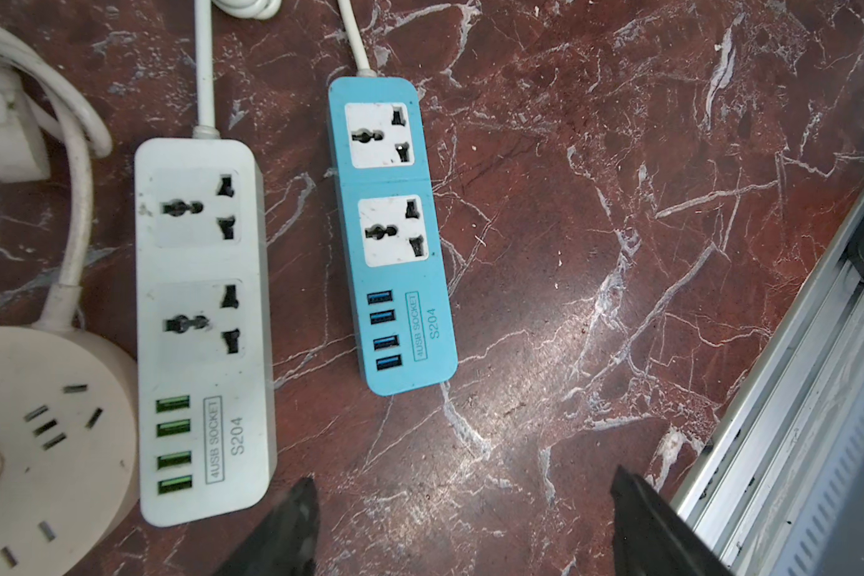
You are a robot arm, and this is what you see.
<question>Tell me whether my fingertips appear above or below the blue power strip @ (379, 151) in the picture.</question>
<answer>Below</answer>
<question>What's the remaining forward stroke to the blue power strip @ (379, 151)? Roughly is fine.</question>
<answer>6 inches</answer>
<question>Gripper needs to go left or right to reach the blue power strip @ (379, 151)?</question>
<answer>Left</answer>
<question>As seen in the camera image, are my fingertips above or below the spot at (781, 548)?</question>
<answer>Above</answer>
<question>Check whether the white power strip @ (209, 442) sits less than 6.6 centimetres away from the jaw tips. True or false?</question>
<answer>False</answer>
